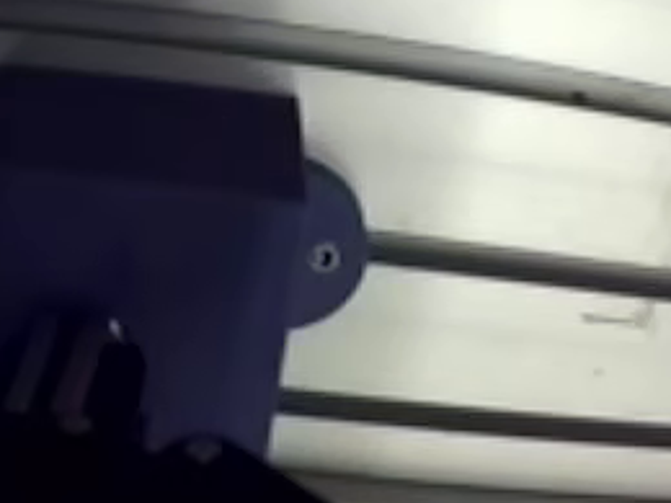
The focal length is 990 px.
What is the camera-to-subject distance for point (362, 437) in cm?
28.1

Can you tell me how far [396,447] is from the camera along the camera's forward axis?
0.284m

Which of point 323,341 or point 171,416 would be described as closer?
point 171,416

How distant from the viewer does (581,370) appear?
27.4 cm

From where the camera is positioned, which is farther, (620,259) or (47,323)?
(620,259)

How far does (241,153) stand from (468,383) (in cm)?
11.2

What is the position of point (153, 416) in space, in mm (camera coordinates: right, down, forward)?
(-35, 32, 186)

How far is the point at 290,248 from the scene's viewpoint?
0.583ft

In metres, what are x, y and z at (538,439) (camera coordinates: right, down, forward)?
(0.060, 0.056, 0.286)

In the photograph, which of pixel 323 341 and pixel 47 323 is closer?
pixel 47 323

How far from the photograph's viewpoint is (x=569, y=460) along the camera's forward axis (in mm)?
289

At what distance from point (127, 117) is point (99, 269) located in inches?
1.69

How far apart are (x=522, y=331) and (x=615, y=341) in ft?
0.093

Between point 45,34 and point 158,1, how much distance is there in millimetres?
29

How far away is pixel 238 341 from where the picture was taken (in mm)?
183

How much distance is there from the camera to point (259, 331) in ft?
0.601

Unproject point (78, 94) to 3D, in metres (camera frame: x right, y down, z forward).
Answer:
(-0.056, -0.035, 0.212)

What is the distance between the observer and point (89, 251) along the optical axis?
0.571 feet

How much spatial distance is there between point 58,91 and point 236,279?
68 mm

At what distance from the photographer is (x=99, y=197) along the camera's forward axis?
17.1cm

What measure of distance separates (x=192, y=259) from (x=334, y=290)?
0.075 metres
